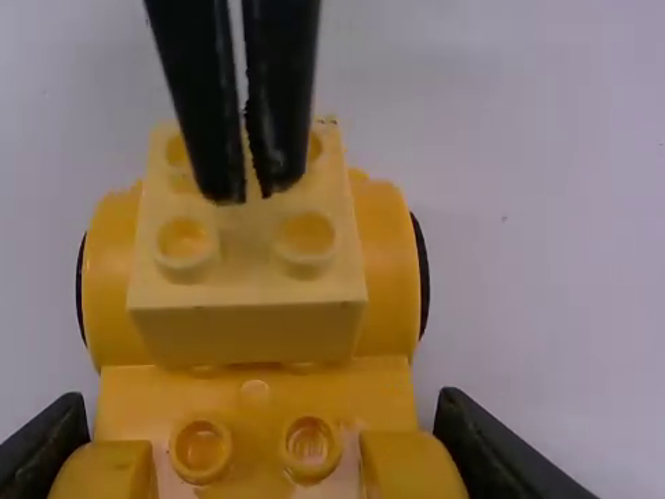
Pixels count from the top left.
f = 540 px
**Question:** How far up or down in the gripper frame must the TCP shift to be aligned with the pale yellow brick at column 248, row 332?
(A) down by 2.5 cm
(B) up by 2.5 cm
**Answer:** B

